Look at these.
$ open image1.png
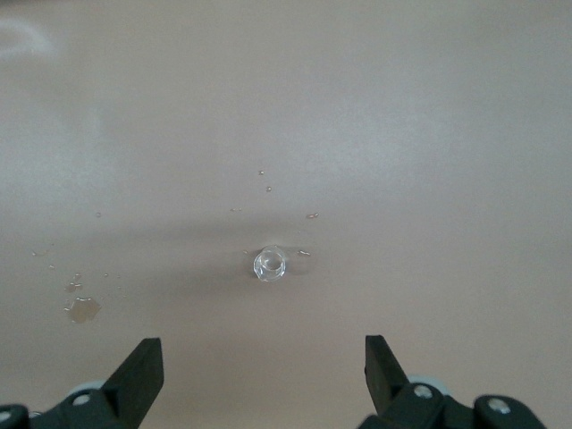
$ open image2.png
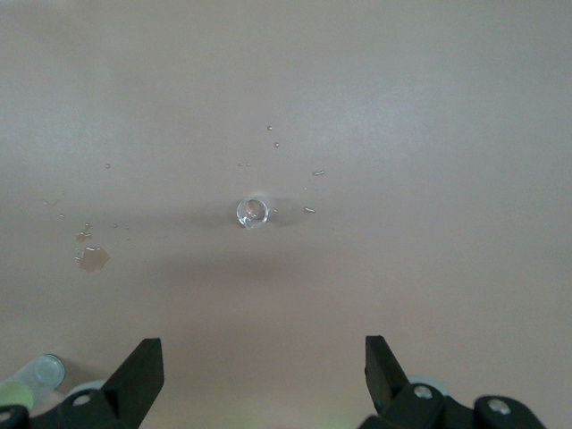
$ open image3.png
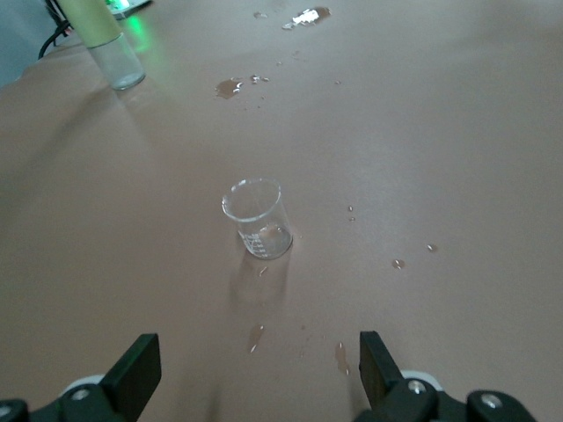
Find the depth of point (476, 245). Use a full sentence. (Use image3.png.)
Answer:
From where the picture was taken, point (476, 245) is about 270 millimeters away.
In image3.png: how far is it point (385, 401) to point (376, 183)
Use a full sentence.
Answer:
The distance from point (385, 401) to point (376, 183) is 263 millimeters.
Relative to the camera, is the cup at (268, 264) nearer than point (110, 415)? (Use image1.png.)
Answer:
no
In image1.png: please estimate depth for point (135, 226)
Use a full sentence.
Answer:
The distance from the camera to point (135, 226) is 613 millimeters.
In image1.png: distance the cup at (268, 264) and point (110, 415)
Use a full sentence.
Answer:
Going straight from the cup at (268, 264) to point (110, 415) covers 517 millimeters.
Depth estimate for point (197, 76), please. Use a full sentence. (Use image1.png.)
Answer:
In camera coordinates, point (197, 76) has a depth of 581 millimeters.
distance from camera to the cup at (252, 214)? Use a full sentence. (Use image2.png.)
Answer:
Seen from the camera, the cup at (252, 214) lies at a depth of 622 millimeters.
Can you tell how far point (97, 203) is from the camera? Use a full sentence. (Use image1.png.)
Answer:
The distance between the lens and point (97, 203) is 611 millimeters.
